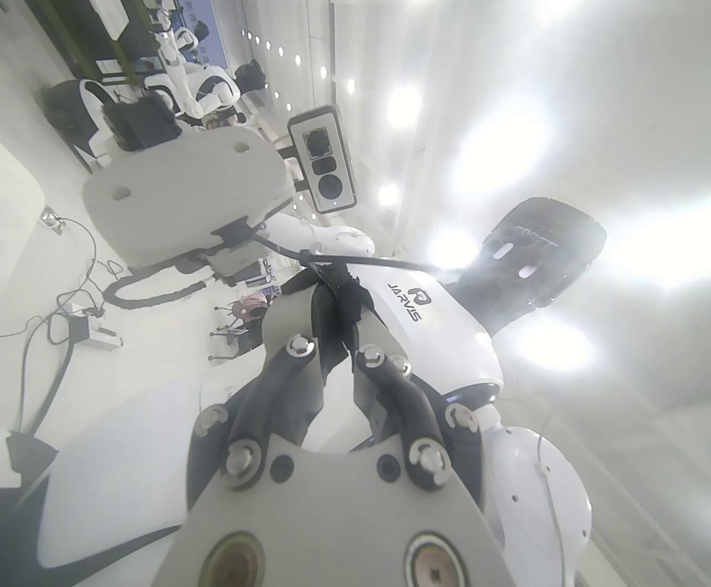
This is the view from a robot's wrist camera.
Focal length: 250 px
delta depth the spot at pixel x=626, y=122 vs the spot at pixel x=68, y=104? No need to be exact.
Something like 0.5 meters.
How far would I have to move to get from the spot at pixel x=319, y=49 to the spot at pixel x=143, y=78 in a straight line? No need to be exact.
Roughly 4.5 meters.
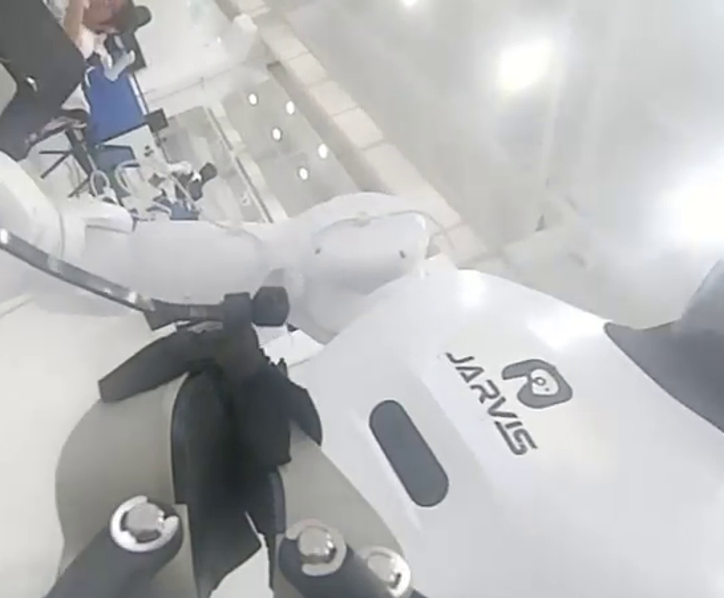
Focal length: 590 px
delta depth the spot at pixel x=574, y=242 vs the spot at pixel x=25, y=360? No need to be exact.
Something like 2.6 meters.
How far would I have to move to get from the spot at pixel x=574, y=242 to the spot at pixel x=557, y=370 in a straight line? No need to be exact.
Roughly 5.2 meters.
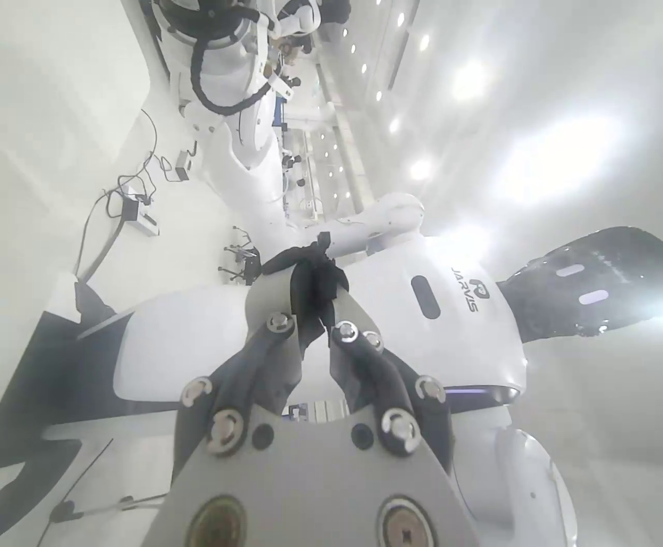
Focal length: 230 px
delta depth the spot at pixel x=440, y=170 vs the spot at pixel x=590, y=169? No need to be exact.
Something like 1.7 meters.
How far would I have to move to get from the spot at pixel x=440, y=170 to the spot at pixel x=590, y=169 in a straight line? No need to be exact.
Roughly 2.0 meters.
